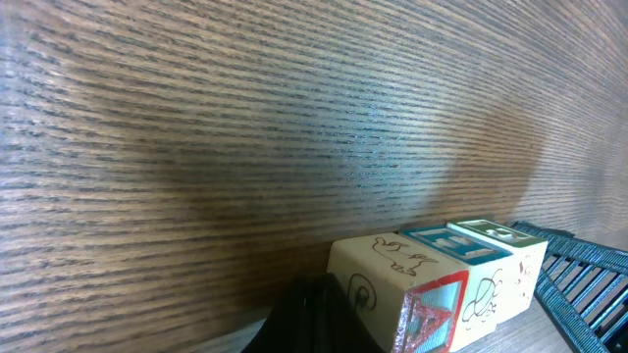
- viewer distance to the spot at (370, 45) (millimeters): 94
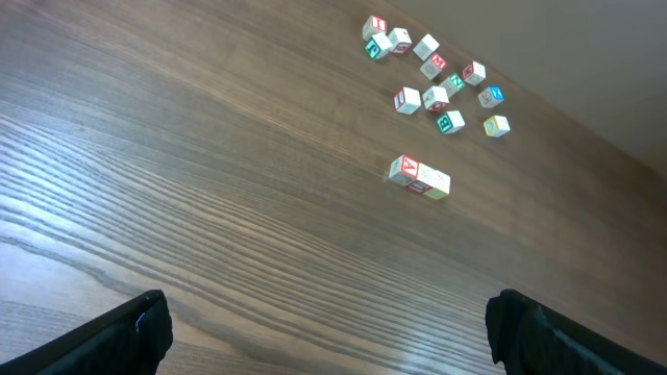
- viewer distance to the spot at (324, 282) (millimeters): 407
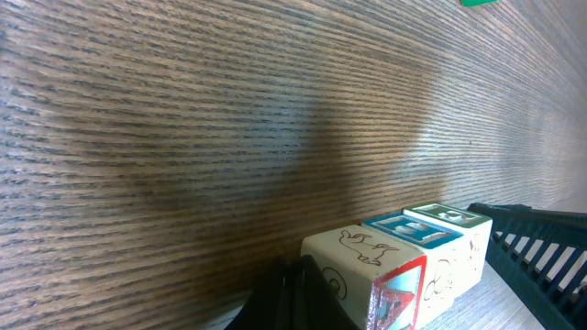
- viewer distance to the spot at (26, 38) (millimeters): 53
